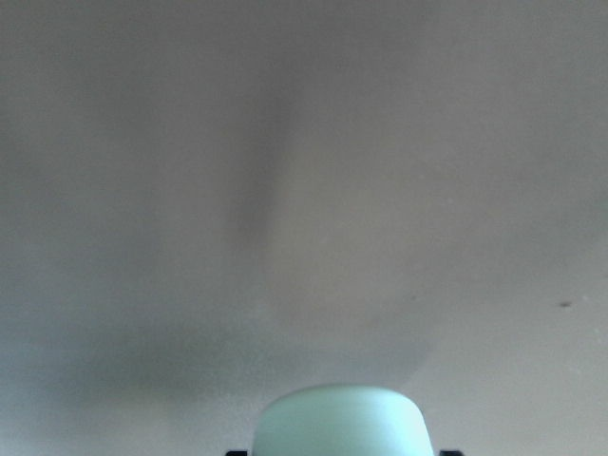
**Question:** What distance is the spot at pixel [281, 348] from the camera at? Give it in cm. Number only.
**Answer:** 15.8

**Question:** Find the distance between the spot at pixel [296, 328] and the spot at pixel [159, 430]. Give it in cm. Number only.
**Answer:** 10.5

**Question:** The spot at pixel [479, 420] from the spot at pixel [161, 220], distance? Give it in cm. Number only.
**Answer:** 19.3

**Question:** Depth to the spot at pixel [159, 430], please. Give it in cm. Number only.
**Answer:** 20.5

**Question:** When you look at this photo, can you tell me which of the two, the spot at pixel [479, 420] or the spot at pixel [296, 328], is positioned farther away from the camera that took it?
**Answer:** spot at pixel [479, 420]

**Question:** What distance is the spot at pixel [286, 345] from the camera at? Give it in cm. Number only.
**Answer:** 15.6

